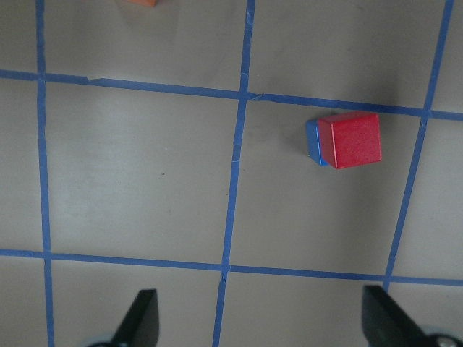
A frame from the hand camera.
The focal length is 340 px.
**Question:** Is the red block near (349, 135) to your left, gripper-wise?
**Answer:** no

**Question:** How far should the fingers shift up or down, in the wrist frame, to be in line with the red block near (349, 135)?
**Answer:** up 0.076 metres

